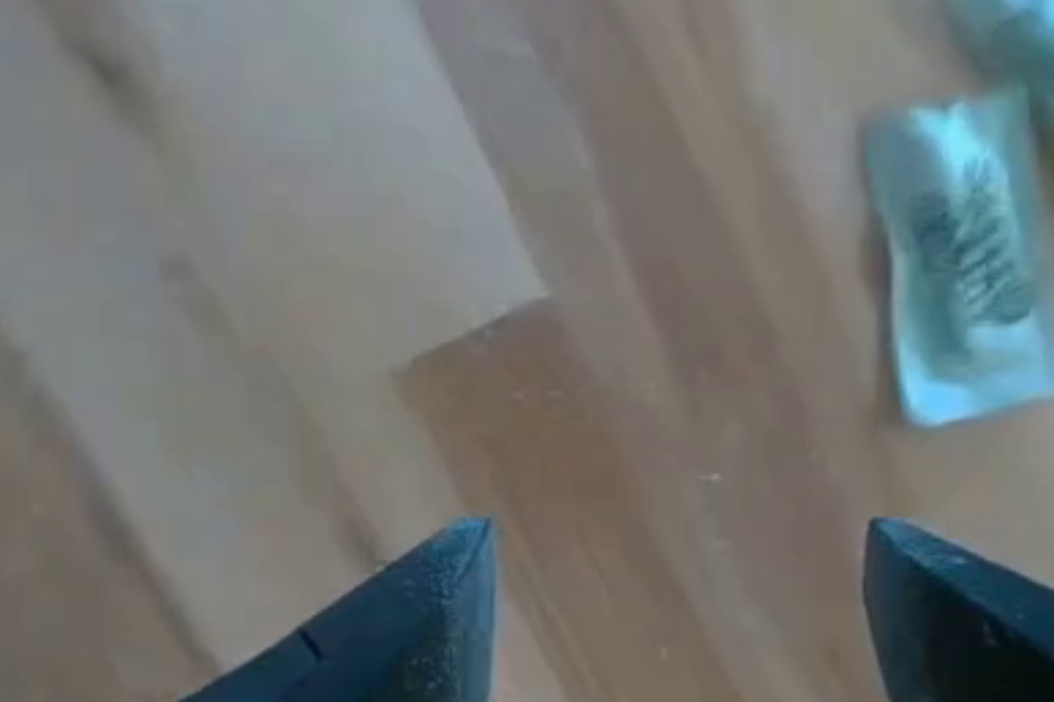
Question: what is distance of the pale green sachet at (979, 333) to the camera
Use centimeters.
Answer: about 18 centimeters

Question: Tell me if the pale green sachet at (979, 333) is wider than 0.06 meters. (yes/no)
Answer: no

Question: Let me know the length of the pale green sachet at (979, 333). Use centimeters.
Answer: about 6 centimeters

